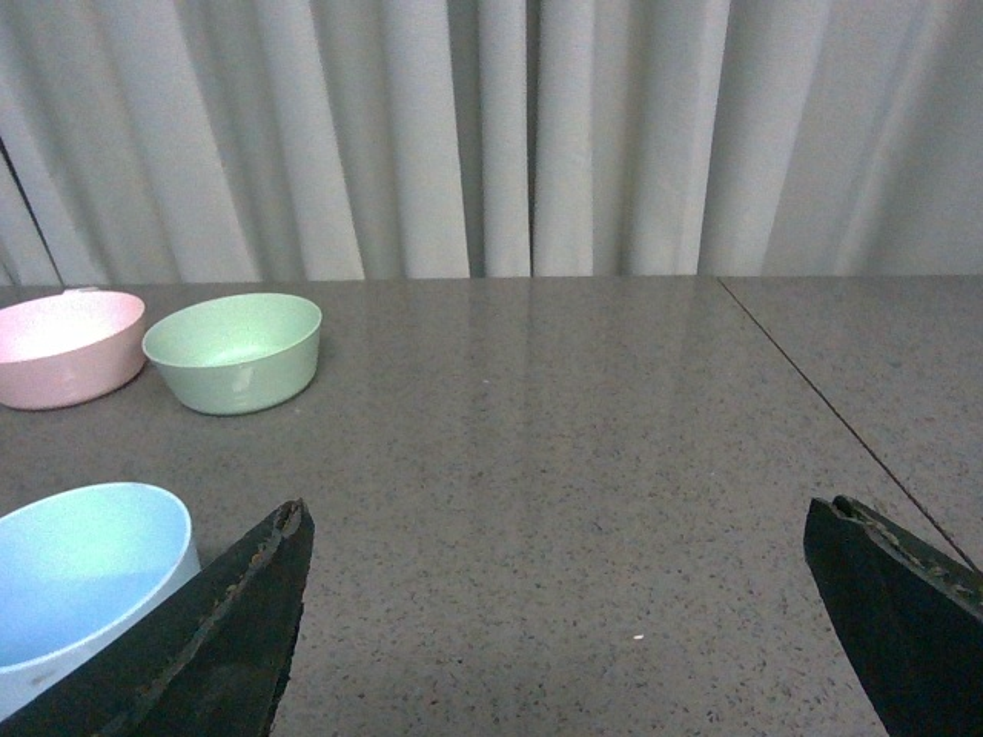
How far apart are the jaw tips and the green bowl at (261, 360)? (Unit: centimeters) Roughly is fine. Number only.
32
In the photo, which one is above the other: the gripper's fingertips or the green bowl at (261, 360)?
the green bowl at (261, 360)
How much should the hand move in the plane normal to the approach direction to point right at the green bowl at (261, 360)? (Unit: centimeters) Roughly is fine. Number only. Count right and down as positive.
(-15, 11)
